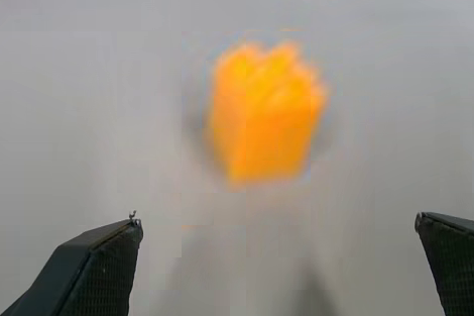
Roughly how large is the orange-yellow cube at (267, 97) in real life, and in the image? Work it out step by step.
Real size ≈ 5.0 cm
Edges: (267, 53), (267, 179)
Size in pixels = 179 - 53 = 126 px
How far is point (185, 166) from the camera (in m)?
0.169
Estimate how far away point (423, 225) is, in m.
0.102
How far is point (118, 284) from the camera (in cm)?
8.3
